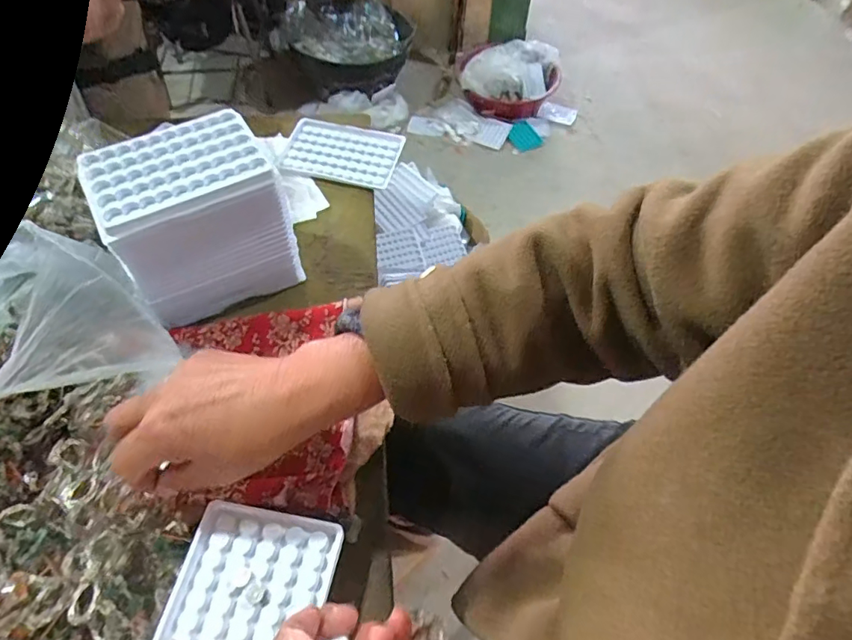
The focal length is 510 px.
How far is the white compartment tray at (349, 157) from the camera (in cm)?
58.6
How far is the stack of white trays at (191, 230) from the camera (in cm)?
42.9
